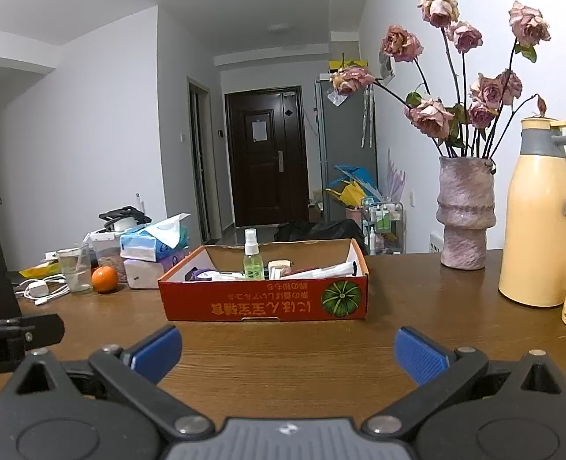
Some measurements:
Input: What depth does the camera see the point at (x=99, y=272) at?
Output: Its depth is about 0.652 meters.
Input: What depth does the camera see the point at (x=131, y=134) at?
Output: Its depth is about 2.787 meters.
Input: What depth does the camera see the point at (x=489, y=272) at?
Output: Its depth is about 0.600 meters.
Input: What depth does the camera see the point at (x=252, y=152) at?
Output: Its depth is about 4.926 meters.
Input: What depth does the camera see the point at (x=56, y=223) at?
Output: Its depth is about 3.022 meters.
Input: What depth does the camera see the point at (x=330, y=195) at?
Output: Its depth is about 3.196 meters.
